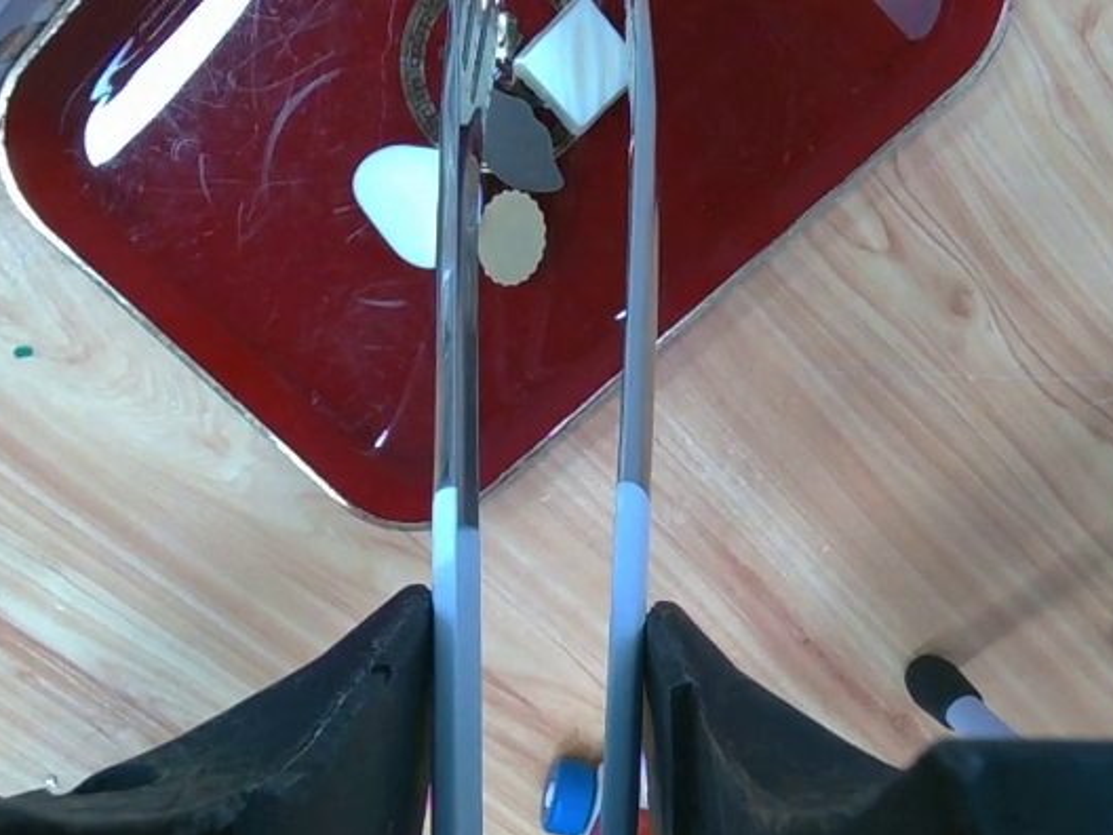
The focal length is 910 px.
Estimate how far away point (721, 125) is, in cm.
25.8
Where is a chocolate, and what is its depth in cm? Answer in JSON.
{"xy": [397, 195], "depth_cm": 24.2}
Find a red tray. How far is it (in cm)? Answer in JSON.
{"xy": [239, 190], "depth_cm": 25.8}
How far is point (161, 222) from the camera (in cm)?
26.0
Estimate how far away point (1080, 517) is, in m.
0.32
